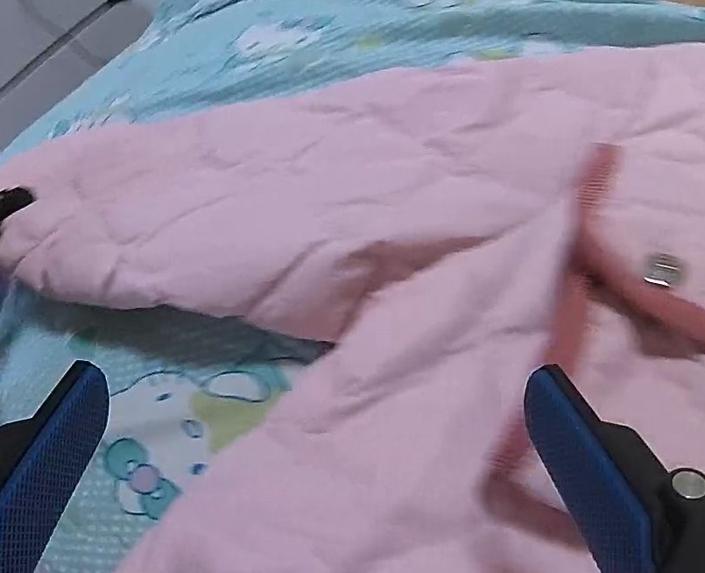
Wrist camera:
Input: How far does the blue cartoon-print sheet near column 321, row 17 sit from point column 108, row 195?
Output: roughly 25.5 cm
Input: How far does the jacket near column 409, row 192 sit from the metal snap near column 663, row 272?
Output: roughly 11.9 cm
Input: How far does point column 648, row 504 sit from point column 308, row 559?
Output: roughly 13.5 cm
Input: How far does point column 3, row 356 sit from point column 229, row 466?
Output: roughly 22.0 cm
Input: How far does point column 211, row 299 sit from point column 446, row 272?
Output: roughly 10.2 cm
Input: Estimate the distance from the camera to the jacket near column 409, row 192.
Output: roughly 24.0 cm
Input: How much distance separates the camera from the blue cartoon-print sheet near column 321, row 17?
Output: roughly 43.4 cm
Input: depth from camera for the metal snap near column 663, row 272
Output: roughly 16.6 cm
